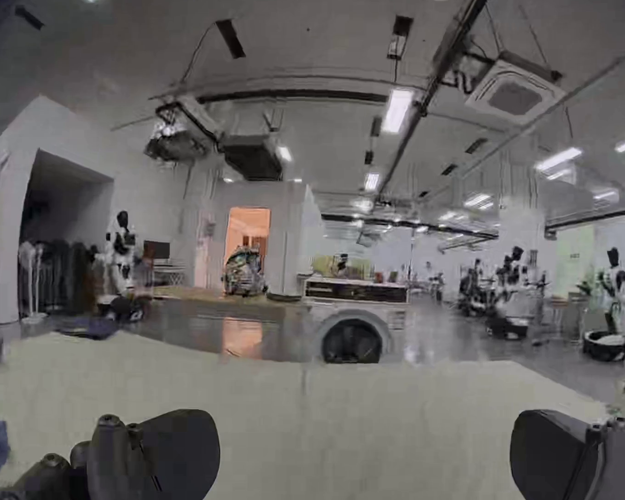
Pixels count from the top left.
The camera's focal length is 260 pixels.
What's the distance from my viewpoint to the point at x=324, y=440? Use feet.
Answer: 1.4
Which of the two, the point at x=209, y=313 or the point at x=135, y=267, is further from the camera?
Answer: point at x=135, y=267
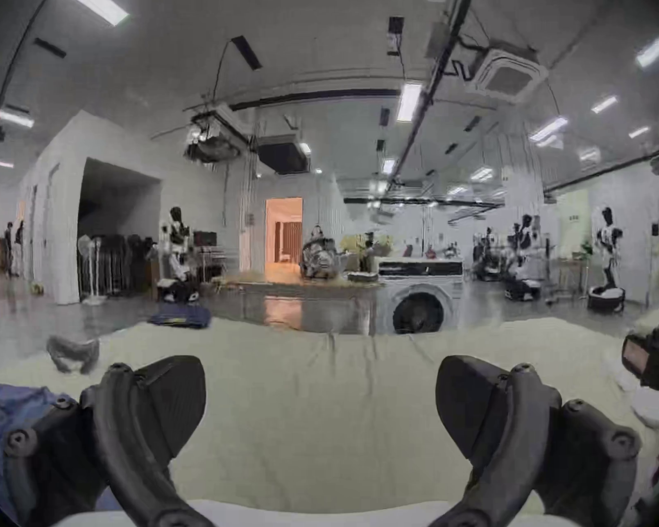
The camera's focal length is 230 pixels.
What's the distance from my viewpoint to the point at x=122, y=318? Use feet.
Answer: 7.2
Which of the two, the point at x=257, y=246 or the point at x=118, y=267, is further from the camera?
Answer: point at x=257, y=246
